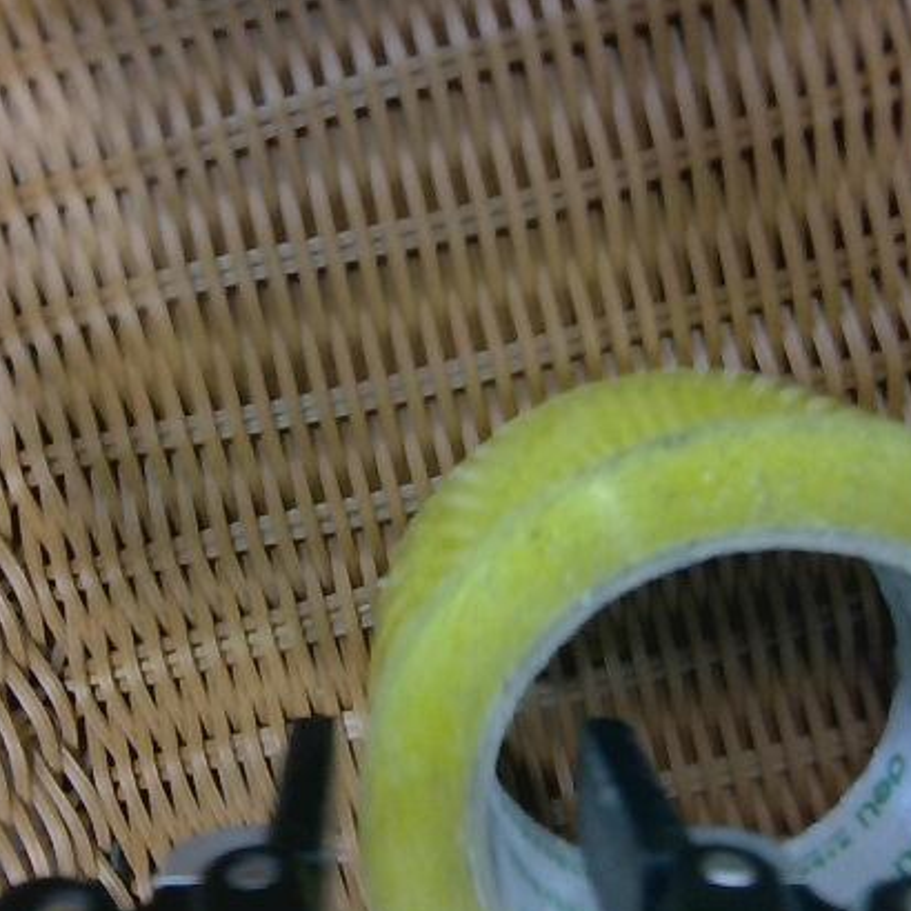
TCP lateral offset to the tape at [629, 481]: 2 centimetres right
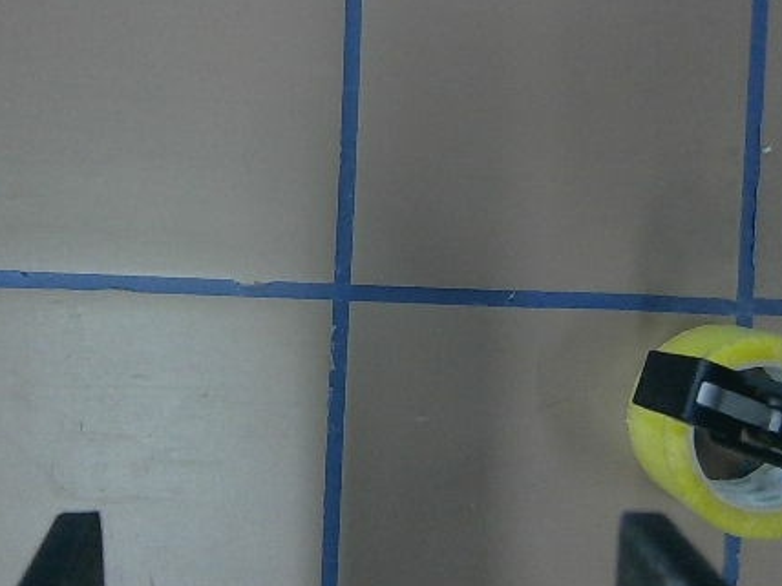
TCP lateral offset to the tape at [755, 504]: 24 centimetres right
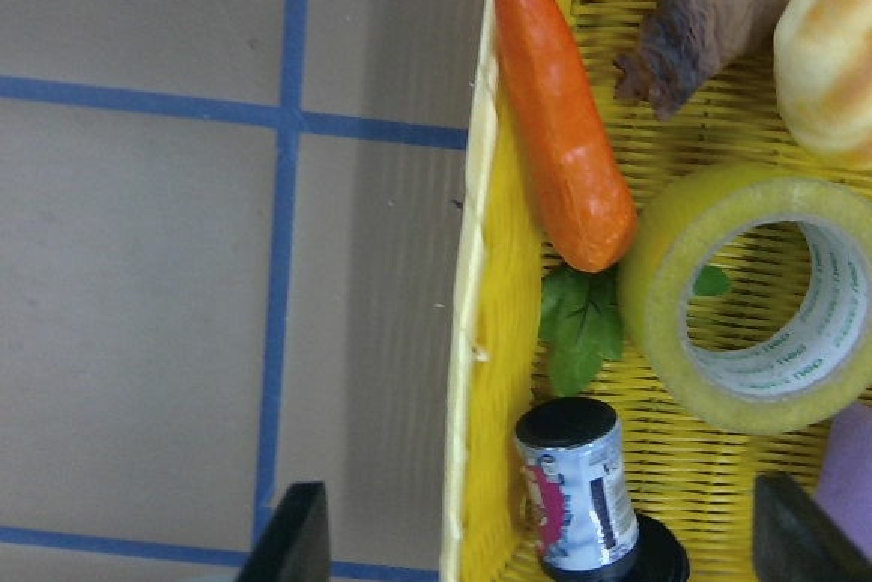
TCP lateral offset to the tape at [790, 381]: 12 centimetres right
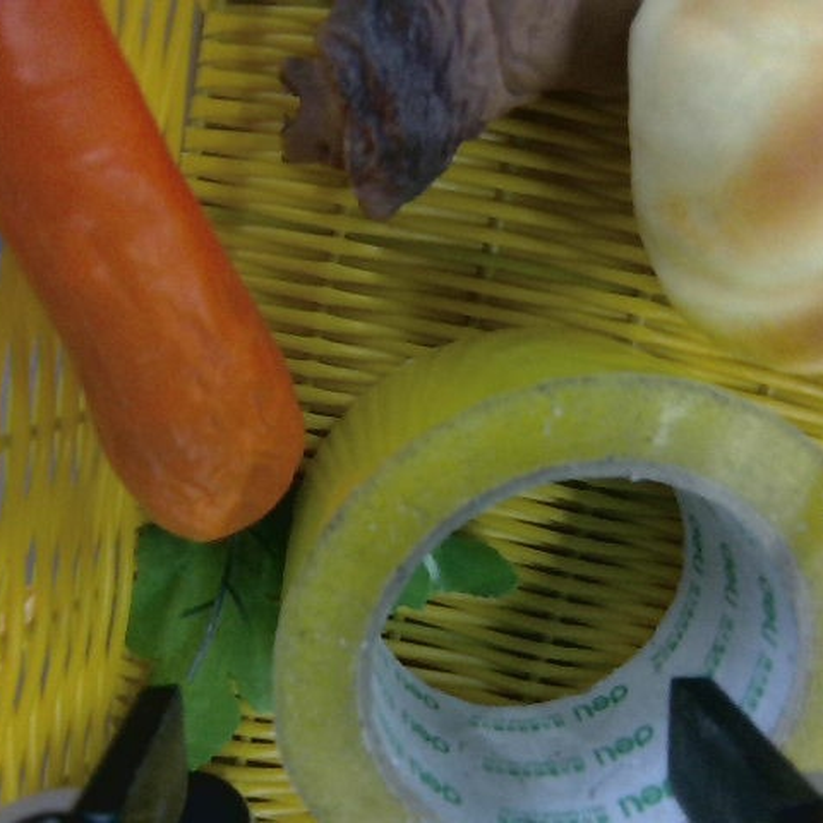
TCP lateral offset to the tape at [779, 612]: 6 centimetres right
